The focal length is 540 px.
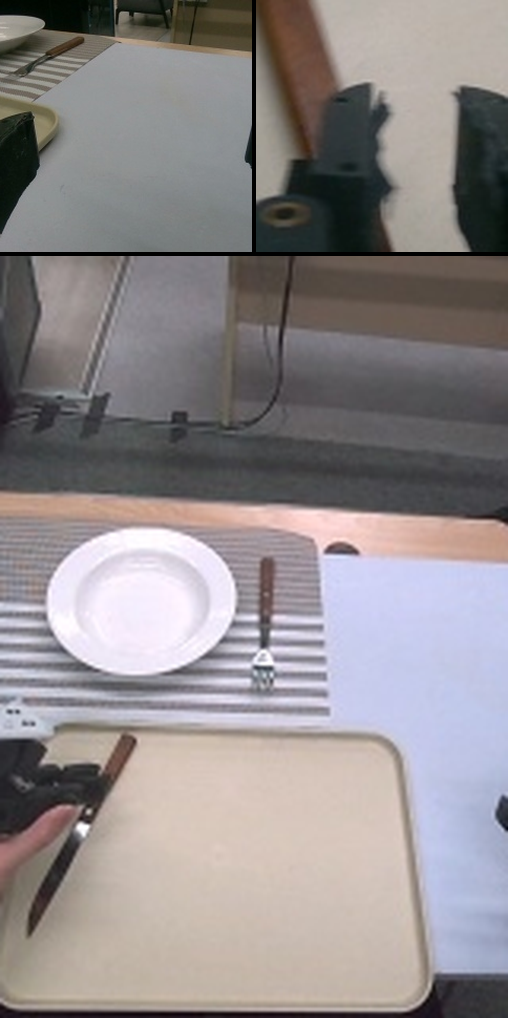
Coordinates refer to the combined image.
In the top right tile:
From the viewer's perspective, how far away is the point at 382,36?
16.5cm

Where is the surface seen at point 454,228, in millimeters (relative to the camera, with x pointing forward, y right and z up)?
(147, 19, -28)

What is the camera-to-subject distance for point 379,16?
0.550 ft

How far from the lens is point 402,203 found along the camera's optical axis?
0.145 metres

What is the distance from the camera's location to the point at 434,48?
17.0 centimetres

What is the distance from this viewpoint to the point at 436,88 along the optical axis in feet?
0.538

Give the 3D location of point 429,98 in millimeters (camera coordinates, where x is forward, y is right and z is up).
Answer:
(161, 14, 8)

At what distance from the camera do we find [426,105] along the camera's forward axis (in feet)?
0.525

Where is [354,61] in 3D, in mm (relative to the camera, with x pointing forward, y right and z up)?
(158, -8, 19)

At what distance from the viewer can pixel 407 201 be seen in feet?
0.479

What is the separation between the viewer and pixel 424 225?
14.4cm

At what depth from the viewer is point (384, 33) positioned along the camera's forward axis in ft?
0.544
